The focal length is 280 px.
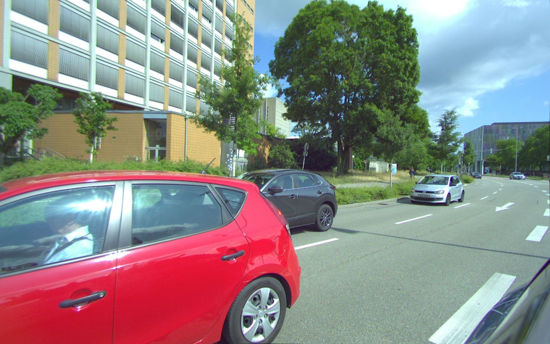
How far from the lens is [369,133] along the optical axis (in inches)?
1025

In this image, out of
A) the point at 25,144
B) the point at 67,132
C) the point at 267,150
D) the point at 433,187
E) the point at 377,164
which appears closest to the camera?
the point at 433,187

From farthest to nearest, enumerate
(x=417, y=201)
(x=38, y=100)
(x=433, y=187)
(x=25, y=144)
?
(x=25, y=144) > (x=38, y=100) > (x=417, y=201) > (x=433, y=187)

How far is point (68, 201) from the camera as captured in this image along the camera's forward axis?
193cm

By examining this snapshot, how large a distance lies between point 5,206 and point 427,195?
1481 centimetres

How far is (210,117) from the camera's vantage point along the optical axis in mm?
8879

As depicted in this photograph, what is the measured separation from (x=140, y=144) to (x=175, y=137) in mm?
2846

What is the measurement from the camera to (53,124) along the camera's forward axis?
79.5 ft

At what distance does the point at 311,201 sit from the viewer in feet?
22.1

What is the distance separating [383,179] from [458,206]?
61.6 feet

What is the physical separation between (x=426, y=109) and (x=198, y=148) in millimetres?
23326

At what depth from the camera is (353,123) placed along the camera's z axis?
2934cm

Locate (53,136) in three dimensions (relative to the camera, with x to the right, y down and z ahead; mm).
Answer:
(-18608, -2660, 24249)

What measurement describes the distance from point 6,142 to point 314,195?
24.3 metres

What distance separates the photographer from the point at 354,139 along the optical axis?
87.1ft

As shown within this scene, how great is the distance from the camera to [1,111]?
18.1 metres

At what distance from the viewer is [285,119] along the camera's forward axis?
37.0 metres

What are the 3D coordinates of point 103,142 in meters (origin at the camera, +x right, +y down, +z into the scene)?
(-13.45, -1.98, 22.79)

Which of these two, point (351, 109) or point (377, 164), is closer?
point (351, 109)

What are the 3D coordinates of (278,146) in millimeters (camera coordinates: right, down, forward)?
(898, -2794, 36504)

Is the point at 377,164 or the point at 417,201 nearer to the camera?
the point at 417,201

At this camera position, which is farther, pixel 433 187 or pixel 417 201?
pixel 417 201

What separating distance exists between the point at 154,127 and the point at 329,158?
24.3 metres
